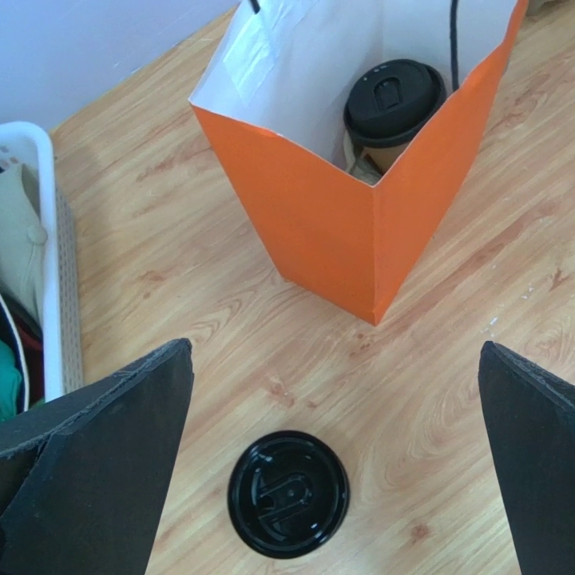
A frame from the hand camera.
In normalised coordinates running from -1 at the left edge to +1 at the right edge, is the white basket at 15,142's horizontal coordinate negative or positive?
Negative.
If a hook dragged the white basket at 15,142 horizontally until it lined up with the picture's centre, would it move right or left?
Right.
